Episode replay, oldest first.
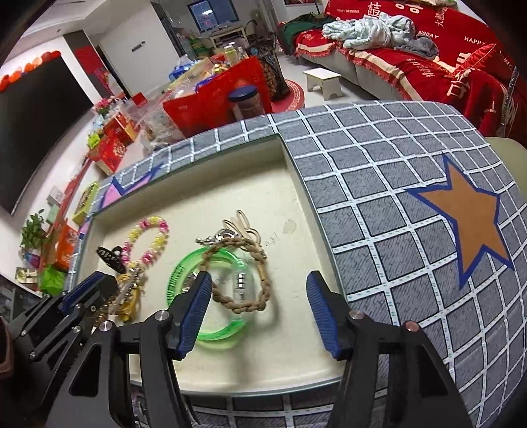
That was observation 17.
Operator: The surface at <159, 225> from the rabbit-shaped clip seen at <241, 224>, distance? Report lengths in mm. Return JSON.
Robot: {"result_mm": 98}
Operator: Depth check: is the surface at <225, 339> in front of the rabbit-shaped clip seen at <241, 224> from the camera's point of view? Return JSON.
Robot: {"result": true}
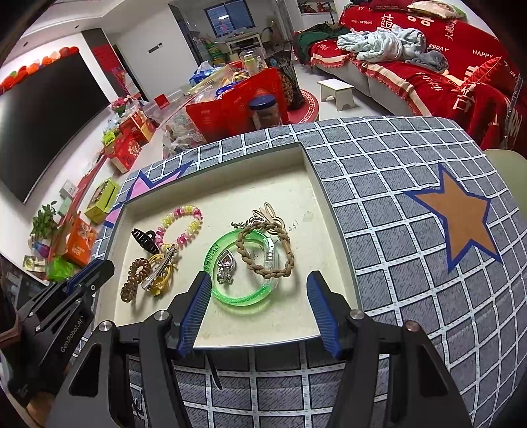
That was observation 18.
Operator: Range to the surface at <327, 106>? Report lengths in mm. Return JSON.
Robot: {"result_mm": 1377}
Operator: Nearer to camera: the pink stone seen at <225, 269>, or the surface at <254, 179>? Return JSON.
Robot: {"result": "pink stone seen at <225, 269>"}
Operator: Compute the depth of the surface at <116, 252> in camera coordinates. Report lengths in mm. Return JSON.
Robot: {"result_mm": 248}
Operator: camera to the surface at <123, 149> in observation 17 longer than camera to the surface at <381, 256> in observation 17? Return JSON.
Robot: {"result": true}
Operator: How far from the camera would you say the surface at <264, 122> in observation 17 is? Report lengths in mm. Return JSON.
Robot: {"result_mm": 267}
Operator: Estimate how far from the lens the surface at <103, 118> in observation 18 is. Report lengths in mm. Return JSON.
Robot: {"result_mm": 1880}
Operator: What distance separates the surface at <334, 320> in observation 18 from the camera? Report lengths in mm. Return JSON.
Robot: {"result_mm": 74}
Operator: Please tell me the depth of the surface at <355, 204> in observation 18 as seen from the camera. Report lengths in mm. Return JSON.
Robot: {"result_mm": 202}
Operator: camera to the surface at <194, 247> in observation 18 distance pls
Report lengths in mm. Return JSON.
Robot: {"result_mm": 226}
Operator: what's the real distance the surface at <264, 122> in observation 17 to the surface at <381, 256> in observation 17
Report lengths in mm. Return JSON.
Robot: {"result_mm": 234}
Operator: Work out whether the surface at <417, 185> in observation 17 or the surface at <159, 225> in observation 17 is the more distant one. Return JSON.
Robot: {"result": "surface at <159, 225> in observation 17"}
